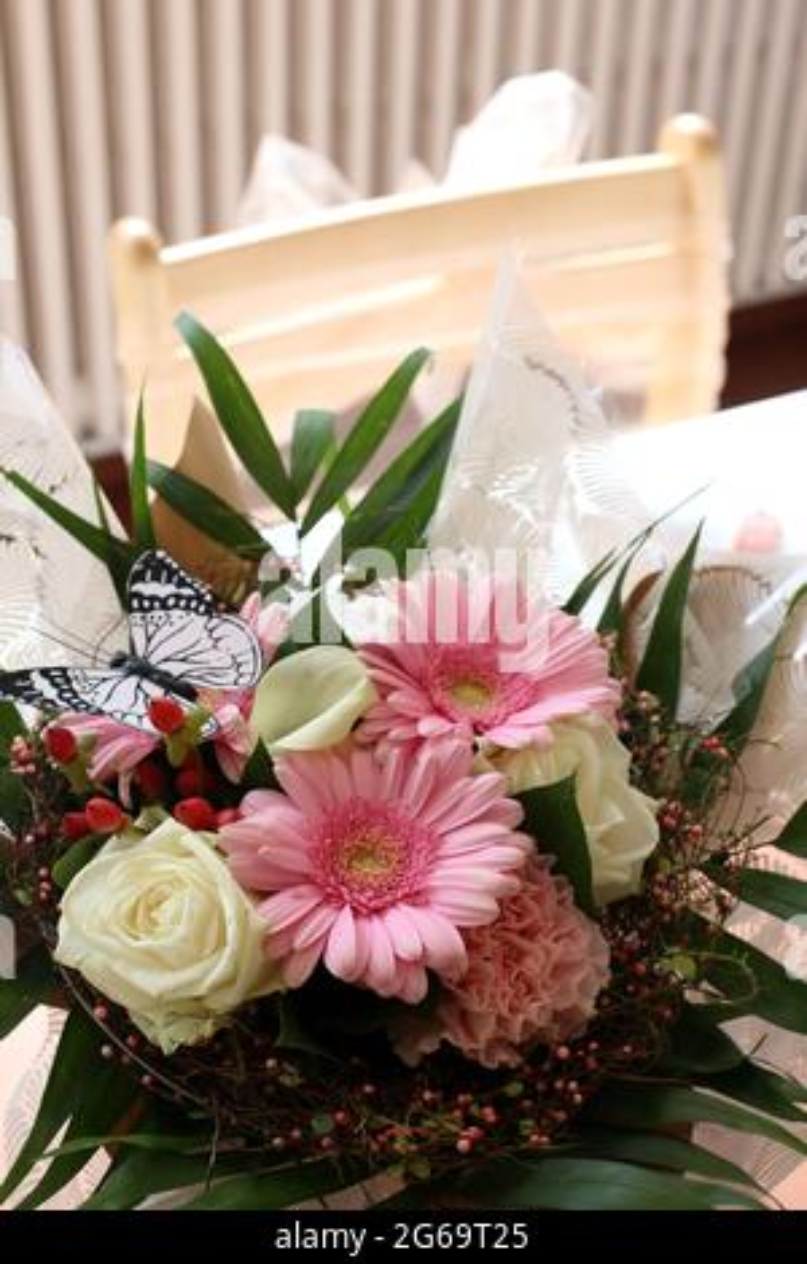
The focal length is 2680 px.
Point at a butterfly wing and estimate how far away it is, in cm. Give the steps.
Location: (189, 627)
Endpoints: (130, 576), (251, 687)
Size in the image = √((251 - 130)² + (687 - 576)²) = 164 px
Real size ≈ 5.8 cm
Depth = focal length × real size / size in the image = 2680 × 5.8 / 164 = 94.8 cm
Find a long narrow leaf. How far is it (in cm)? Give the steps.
Location: (585, 1187)
Endpoints: (391, 1200), (757, 1200)
Size in the image = 757 - 391 = 366 px
Real size ≈ 12.4 cm
Depth = focal length × real size / size in the image = 2680 × 12.4 / 366 = 90.8 cm
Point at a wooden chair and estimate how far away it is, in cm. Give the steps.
Location: (439, 283)
Endpoints: (122, 326), (724, 251)
Size in the image = √((724 - 122)² + (326 - 251)²) = 607 px
Real size ≈ 37.4 cm
Depth = focal length × real size / size in the image = 2680 × 37.4 / 607 = 165.1 cm
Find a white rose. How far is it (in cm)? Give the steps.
Location: (165, 934)
Endpoints: (100, 853), (229, 1012)
Size in the image = √((229 - 100)² + (1012 - 853)²) = 205 px
Real size ≈ 6.7 cm
Depth = focal length × real size / size in the image = 2680 × 6.7 / 205 = 87.6 cm
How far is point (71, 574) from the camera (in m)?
1.062
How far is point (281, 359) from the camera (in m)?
1.634
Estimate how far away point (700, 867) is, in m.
0.974
